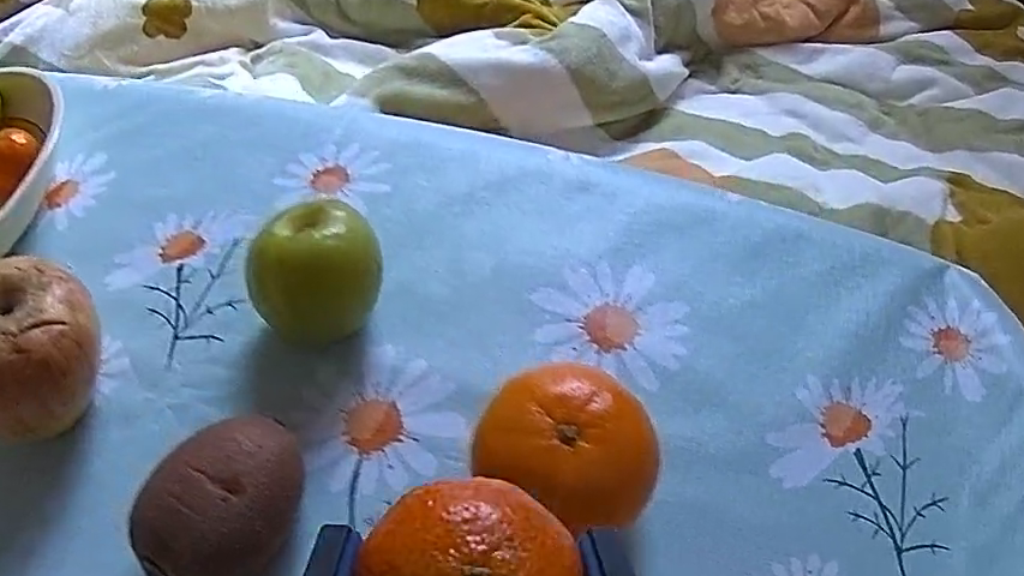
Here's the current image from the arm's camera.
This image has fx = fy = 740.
### For someone standing across from the camera and looking straight back at it, is the bruised apple seen at (17,333) to the left or right of the green apple seen at (317,252)?
right

### To protect a centred gripper from the bruised apple seen at (17,333), on which side should a bumper pad go, right or left?
left

### Bucketing x into two bins where bin 0 is the left half, which does the green apple seen at (317,252) fall in, column 0 or column 1?
column 0

